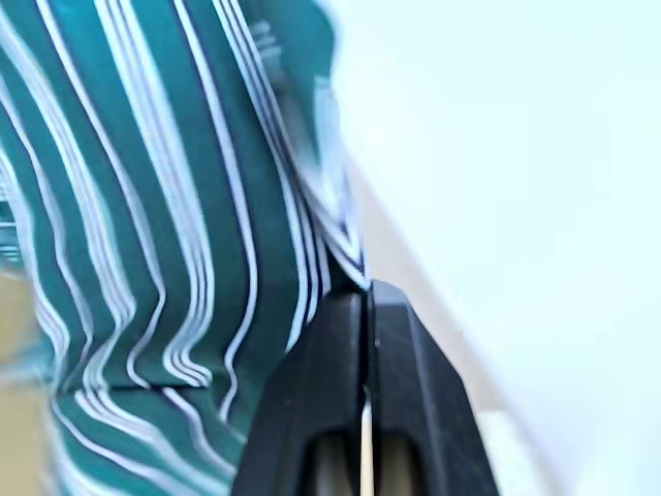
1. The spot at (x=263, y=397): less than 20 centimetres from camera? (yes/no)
yes
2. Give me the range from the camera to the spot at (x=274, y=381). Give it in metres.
0.064 metres
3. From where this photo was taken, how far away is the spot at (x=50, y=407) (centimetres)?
16.7 centimetres
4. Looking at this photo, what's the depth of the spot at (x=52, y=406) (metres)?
0.167 metres
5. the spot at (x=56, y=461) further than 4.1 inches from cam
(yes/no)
yes
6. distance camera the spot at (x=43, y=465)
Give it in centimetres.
15.1 centimetres
